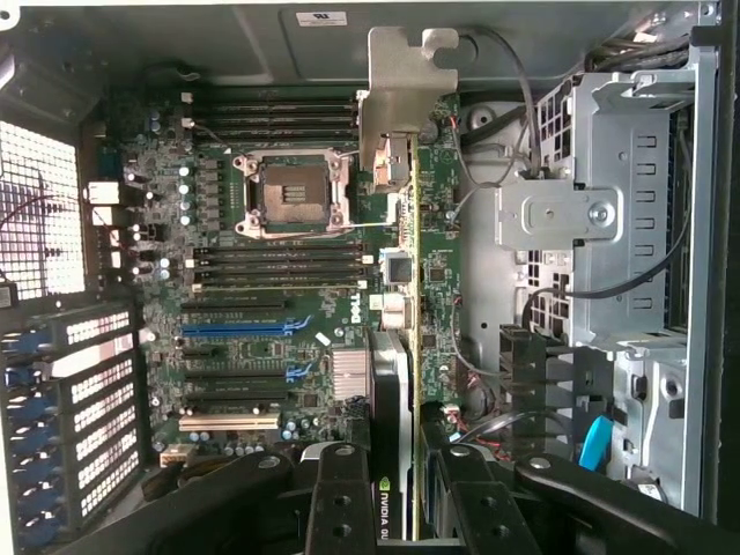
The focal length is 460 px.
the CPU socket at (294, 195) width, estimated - 86 millimetres.
